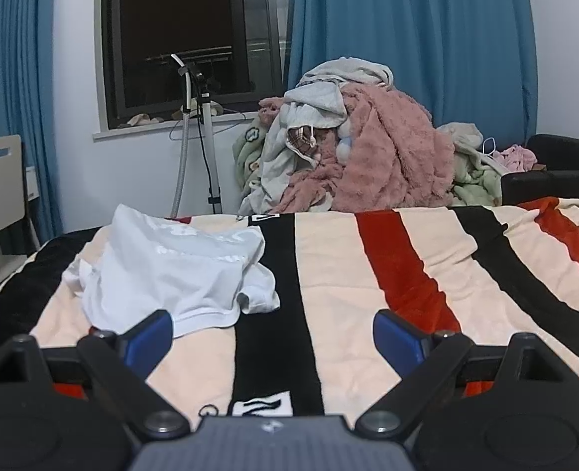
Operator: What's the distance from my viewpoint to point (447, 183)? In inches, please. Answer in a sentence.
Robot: Relative to the camera, point (447, 183) sits at a depth of 51 inches.
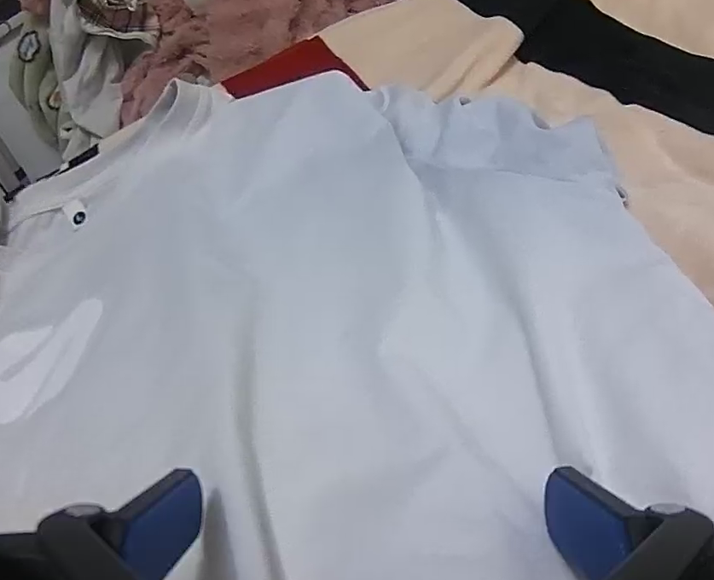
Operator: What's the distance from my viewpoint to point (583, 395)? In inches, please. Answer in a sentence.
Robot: Relative to the camera, point (583, 395) sits at a depth of 7 inches.
